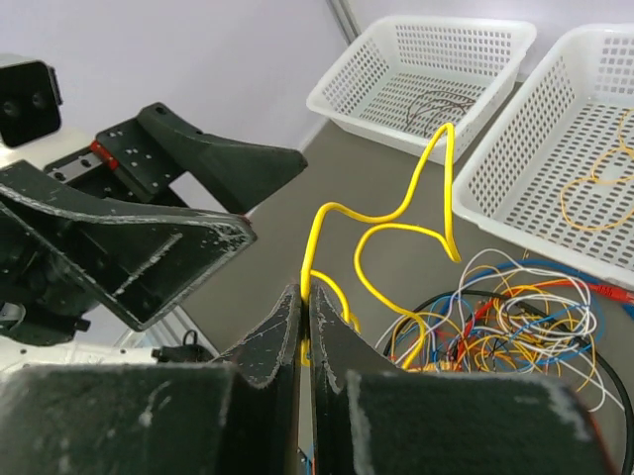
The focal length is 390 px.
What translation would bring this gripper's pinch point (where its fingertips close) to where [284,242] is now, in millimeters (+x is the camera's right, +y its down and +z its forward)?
(-58, -16, 606)

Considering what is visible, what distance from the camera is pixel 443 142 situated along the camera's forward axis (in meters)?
0.561

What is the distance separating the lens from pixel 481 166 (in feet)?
1.724

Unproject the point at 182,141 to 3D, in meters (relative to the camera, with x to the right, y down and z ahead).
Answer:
(-0.091, -0.068, 0.263)

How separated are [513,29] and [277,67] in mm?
453

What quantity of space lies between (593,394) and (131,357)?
0.567 meters

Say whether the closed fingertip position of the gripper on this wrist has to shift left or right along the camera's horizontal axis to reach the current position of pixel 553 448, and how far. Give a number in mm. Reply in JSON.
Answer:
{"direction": "right", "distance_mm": 22}

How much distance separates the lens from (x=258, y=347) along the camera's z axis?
8.6cm

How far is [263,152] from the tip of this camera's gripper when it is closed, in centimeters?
13.4

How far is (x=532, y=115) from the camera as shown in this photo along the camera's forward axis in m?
0.553

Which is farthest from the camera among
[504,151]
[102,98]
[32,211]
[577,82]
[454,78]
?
[454,78]

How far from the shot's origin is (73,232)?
18.9 cm

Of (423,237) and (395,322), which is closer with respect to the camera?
(395,322)

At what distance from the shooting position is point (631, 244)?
469 millimetres

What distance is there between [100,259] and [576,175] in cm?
59.8

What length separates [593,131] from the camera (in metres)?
0.565

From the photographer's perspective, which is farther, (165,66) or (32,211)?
(165,66)

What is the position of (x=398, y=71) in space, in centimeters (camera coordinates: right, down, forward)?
(17.8, -36.9, 84.2)

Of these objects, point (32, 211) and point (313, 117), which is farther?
point (313, 117)

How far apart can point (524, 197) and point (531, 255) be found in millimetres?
94

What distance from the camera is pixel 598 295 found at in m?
0.463

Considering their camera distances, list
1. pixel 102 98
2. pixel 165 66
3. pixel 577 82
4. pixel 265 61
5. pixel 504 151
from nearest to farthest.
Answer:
pixel 504 151 → pixel 577 82 → pixel 102 98 → pixel 165 66 → pixel 265 61

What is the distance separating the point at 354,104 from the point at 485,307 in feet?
1.705

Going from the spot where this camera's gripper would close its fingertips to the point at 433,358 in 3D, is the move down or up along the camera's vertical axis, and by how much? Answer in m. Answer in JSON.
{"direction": "down", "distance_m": 0.136}

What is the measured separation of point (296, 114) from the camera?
905mm

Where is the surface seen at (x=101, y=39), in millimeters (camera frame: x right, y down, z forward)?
(-340, -319, 606)

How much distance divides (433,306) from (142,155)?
17.04 inches
